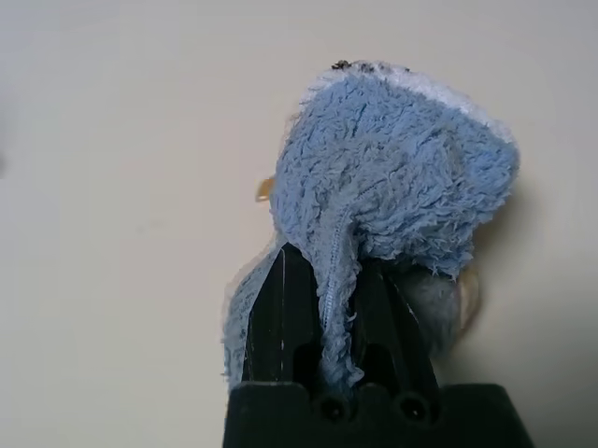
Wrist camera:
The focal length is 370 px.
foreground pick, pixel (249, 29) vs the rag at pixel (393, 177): The rag at pixel (393, 177).
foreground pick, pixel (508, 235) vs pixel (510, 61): Pixel (508, 235).
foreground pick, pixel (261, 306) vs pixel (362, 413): Pixel (362, 413).
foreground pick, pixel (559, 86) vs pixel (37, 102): Pixel (559, 86).
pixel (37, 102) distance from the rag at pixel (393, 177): 31.3 cm.
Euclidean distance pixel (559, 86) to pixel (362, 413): 16.5 cm.
